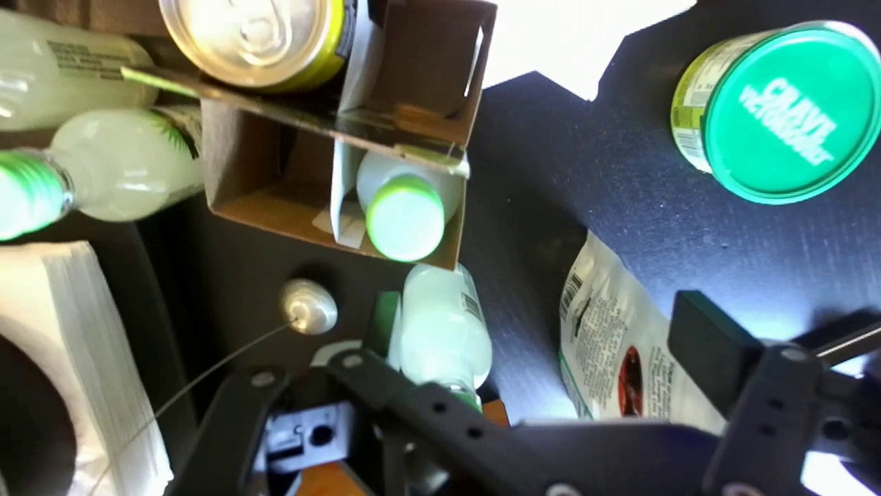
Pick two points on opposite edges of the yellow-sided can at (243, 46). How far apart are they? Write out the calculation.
Real size ≈ 5.3 cm
Edges: (178, 46), (338, 46)
Apparent size = 338 − 178 = 160 px
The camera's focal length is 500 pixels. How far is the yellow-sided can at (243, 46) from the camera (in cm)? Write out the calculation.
Distance = focal length × real size / apparent size = 500 × 5.3 / 160 = 16.6 cm
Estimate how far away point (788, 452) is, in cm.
7.8
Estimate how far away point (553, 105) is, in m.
0.32
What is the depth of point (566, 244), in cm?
34.9
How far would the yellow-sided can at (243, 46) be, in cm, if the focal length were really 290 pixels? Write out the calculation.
Distance = focal length × real size / apparent size = 290 × 5.3 / 160 = 9.6 cm
